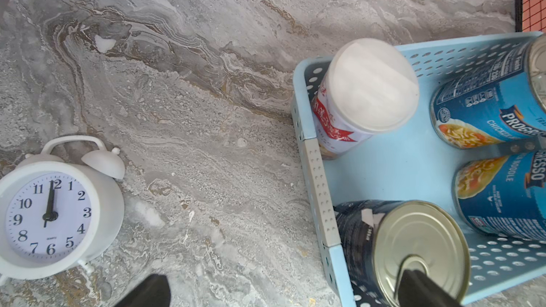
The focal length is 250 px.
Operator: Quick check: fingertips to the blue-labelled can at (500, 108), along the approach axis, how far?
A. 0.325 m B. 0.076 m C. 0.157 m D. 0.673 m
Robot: C
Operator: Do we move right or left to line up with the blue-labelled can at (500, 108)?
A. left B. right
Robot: B
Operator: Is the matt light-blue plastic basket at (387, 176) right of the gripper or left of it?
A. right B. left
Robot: A
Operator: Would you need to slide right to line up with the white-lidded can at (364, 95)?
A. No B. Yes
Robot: B
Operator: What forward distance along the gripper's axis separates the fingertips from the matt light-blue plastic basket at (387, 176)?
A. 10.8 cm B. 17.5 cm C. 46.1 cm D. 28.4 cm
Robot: B
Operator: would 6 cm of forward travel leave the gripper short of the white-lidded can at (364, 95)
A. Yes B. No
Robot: A
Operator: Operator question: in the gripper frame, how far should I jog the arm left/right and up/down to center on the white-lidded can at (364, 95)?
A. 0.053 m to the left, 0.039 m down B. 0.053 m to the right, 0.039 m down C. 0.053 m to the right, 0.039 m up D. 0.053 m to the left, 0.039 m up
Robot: C
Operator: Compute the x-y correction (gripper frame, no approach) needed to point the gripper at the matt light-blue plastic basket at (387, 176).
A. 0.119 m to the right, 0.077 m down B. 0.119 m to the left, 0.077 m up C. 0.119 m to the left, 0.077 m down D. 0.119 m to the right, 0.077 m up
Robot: A
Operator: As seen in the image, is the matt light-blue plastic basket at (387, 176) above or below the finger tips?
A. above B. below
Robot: A
